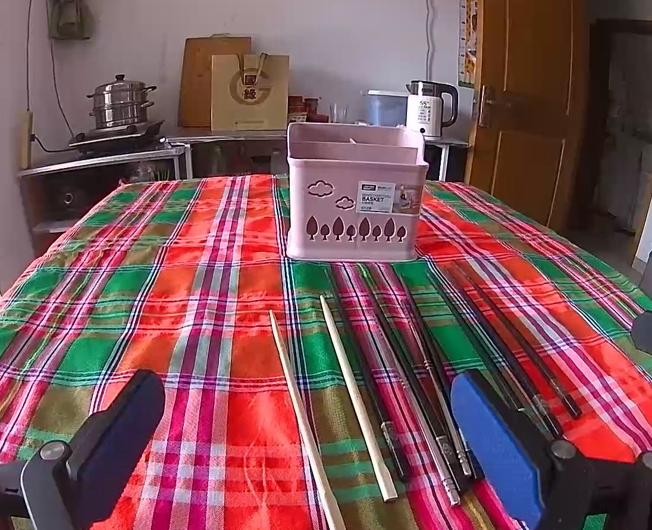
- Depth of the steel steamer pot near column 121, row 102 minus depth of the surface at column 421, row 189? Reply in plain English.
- Relative to the camera, the steel steamer pot near column 121, row 102 is deeper than the surface at column 421, row 189 by 804 mm.
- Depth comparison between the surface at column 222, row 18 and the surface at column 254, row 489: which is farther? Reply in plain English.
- Of the surface at column 222, row 18 and the surface at column 254, row 489, the one farther from the camera is the surface at column 222, row 18.
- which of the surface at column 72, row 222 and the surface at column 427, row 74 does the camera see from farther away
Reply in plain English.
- Of the surface at column 72, row 222 and the surface at column 427, row 74, the one with the larger depth is the surface at column 427, row 74.
